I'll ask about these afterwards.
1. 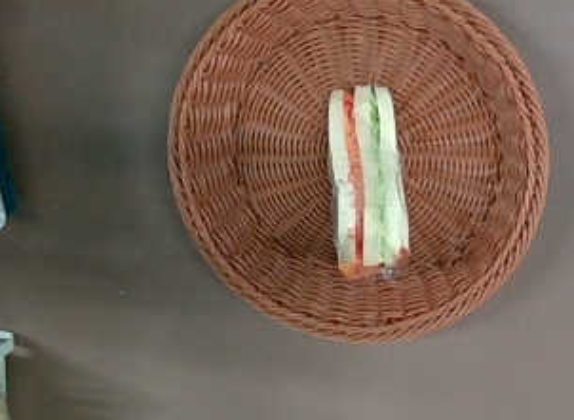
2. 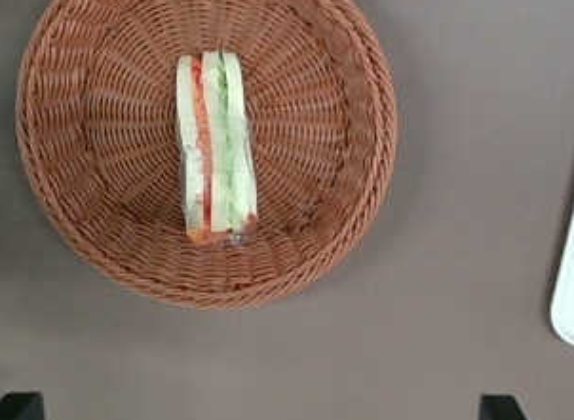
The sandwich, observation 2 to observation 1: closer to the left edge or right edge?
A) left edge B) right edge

B)

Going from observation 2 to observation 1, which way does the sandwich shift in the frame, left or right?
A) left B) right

B)

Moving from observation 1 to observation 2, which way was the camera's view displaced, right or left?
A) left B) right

B)

